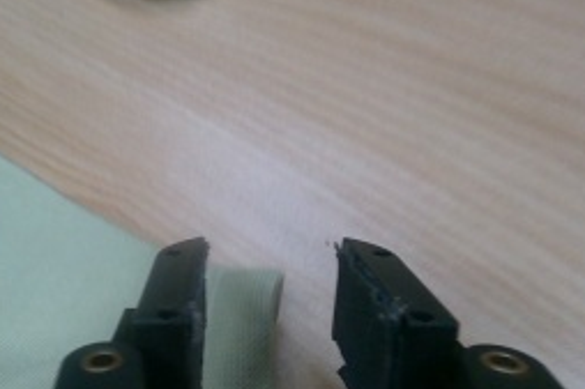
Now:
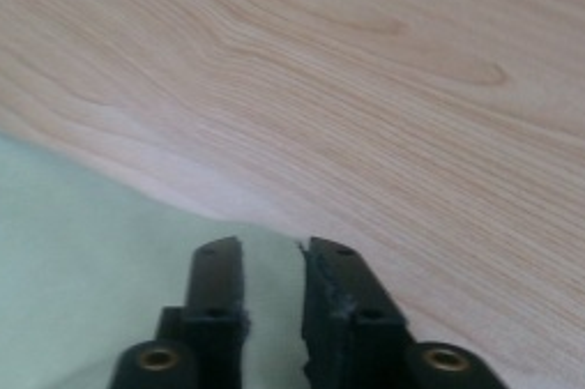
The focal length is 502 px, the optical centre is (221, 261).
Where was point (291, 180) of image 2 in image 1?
[449, 16]
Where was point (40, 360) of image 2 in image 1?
[240, 151]
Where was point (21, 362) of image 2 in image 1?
[224, 153]
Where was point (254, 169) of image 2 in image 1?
[413, 10]
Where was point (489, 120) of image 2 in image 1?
out of view
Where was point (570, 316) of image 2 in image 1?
out of view
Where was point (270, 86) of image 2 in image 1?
out of view
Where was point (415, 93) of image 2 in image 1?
out of view
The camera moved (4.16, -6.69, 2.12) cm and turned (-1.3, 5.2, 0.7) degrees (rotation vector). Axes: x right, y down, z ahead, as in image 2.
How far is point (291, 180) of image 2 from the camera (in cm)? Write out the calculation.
Same point in image 1: (449, 16)
Lens distortion: small
Without the rotation = (449, 16) rotated by (1.3, -5.2, -0.7) degrees = (395, 8)
Shift in y = 8 − 180 = -172 px
Pixels from centre = 8 − 261 = -253 px
Depth = (focal length × move down − pixels from centre × move ahead) ÷ shift = (502 × (-6.69) − (-253) × 2.12) ÷ (-172) = (-3358.38 − (-536.36)) ÷ (-172) = -2822.02 ÷ (-172) = 16.4 cm
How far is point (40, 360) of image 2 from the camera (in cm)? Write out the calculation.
Same point in image 1: (240, 151)
Lens distortion: small
Without the rotation = (240, 151) rotated by (1.3, -5.2, -0.7) degrees = (193, 139)
Shift in y = 139 − 360 = -221 px
Pixels from centre = 139 − 261 = -122 px
Depth = (focal length × move down − pixels from centre × move ahead) ÷ shift = (502 × (-6.69) − (-122) × 2.12) ÷ (-221) = (-3358.38 − (-258.64)) ÷ (-221) = -3099.74 ÷ (-221) = 14.0 cm
